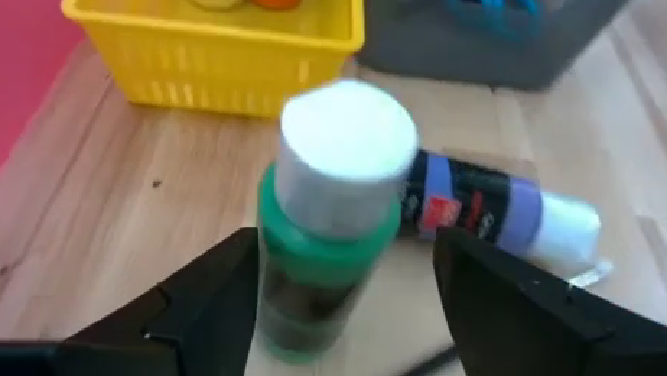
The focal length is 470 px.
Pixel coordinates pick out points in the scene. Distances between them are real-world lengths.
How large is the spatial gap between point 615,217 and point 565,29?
0.093 m

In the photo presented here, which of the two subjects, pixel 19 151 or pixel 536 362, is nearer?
pixel 536 362

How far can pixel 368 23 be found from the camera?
0.235m

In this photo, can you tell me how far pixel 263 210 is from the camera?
103 millimetres

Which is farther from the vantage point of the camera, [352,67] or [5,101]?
[352,67]

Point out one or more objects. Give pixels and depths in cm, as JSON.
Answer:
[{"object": "green paint bottle", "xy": [327, 229], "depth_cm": 9.6}]

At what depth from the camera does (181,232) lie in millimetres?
182

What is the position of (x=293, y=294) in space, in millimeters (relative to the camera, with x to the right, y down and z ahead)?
(-10, 26, 116)

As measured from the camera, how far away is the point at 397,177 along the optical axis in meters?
0.088

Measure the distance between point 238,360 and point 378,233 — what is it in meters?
0.039

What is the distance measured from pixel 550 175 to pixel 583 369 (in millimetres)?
187

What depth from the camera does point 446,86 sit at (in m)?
0.259

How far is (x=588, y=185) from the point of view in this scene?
230mm

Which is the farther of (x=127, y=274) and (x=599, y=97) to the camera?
(x=599, y=97)

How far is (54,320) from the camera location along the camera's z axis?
15.5 centimetres

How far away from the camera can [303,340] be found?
141mm

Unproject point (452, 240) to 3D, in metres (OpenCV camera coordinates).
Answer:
(0.025, 0.011, 0.099)

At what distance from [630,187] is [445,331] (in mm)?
131
